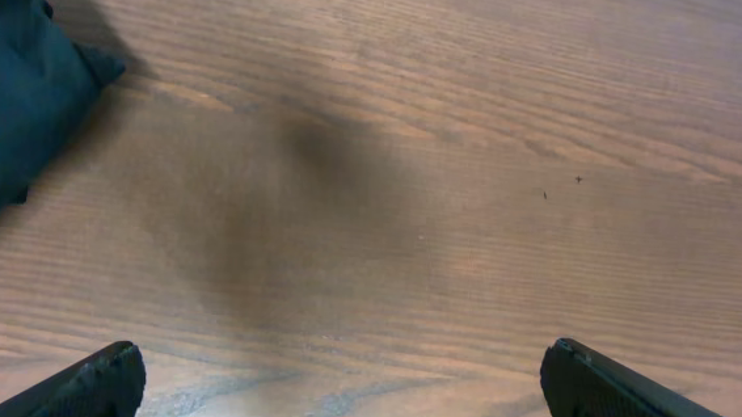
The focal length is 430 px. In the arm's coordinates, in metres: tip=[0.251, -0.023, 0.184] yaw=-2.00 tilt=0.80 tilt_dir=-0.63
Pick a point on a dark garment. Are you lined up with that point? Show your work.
Dark garment: pixel (15, 81)
Spot straight below the gripper: (282, 355)
Gap right in the picture ~ -0.145 m
Gap up in the picture ~ 0.128 m
Picture right, in the arm's axes = (cos(yaw), sin(yaw)) = (cos(-2.00), sin(-2.00)) = (-0.416, -0.909)
Picture up, in the arm's axes = (-sin(yaw), cos(yaw)) = (0.909, -0.416)
Move = gap right * picture right + gap up * picture up = -0.145 * (-0.416, -0.909) + 0.128 * (0.909, -0.416) = (0.177, 0.079) m
Goal = tip + move = (0.251, -0.023) + (0.177, 0.079) = (0.428, 0.056) m
Distance to move = sqrt(0.177**2 + 0.079**2) = 0.194 m
Lined up (within 0.02 m)? 0.194 >= 0.02, so no
